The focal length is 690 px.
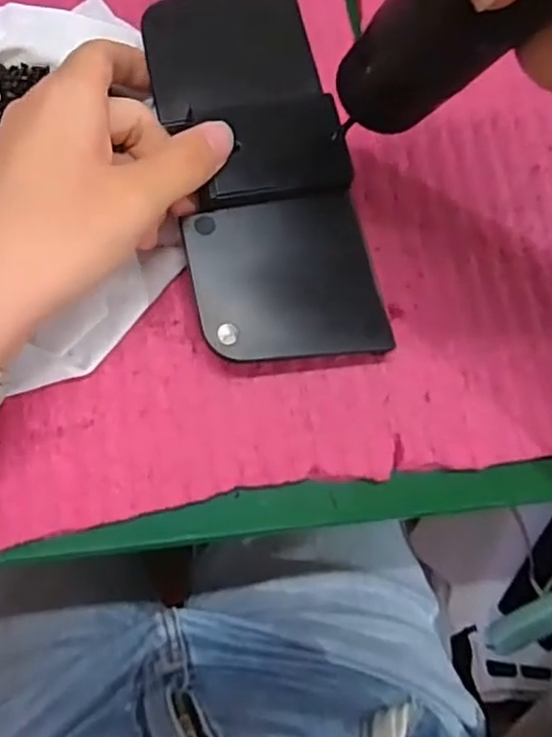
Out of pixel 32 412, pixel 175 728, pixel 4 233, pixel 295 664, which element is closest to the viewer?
pixel 4 233

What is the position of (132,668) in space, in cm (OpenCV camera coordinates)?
(-9.0, 17.7, 45.8)

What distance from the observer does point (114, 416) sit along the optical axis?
27.0 cm

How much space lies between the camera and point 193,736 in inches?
15.57

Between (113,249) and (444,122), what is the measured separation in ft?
0.573

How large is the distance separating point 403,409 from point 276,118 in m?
0.124

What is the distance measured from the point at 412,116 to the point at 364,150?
0.079 meters

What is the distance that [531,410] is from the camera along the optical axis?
29.9 cm

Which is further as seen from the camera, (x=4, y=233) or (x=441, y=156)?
(x=441, y=156)

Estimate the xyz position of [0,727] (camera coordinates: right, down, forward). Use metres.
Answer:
(-0.172, 0.217, 0.460)

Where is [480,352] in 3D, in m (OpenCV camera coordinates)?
(0.081, -0.009, 0.298)

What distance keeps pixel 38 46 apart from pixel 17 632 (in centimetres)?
40.2

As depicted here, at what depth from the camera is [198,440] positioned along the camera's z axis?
0.275 metres

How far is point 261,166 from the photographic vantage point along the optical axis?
0.260 meters

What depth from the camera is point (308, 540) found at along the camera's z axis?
1.737ft

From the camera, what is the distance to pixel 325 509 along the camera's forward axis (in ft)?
0.947

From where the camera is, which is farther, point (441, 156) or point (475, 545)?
point (475, 545)

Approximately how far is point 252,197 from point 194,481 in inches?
4.31

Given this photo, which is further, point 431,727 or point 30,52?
point 431,727

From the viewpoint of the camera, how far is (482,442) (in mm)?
292

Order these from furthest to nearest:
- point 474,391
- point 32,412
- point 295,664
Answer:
point 295,664 → point 474,391 → point 32,412

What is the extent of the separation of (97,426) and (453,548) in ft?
2.502

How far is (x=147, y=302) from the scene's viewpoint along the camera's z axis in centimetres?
27.3
